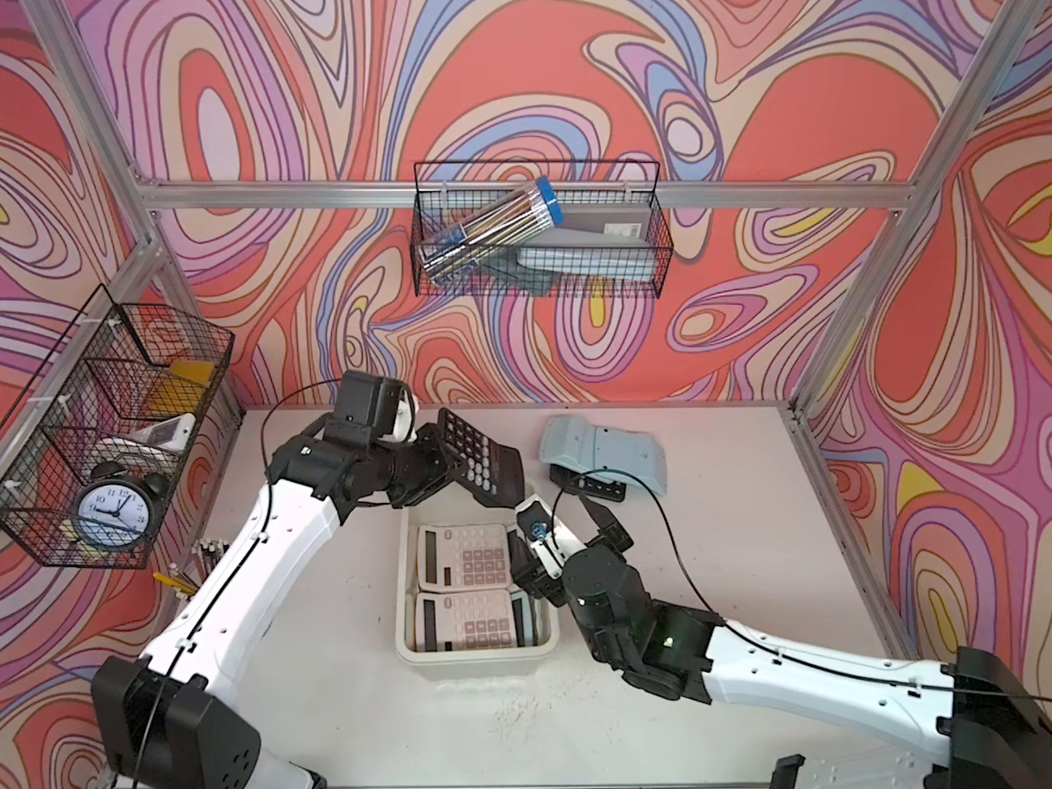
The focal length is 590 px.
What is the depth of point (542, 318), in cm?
111.1
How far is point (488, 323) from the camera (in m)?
1.12
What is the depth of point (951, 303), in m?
0.86
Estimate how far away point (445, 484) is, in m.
0.70
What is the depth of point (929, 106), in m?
0.84
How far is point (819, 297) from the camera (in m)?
1.08
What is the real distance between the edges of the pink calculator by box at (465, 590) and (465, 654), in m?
0.09
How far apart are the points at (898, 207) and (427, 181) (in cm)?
73.2
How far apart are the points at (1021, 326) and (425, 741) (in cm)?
94.4
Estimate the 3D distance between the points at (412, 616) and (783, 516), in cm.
68.5
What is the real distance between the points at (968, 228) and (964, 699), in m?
0.72
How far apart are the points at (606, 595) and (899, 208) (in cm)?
83.4
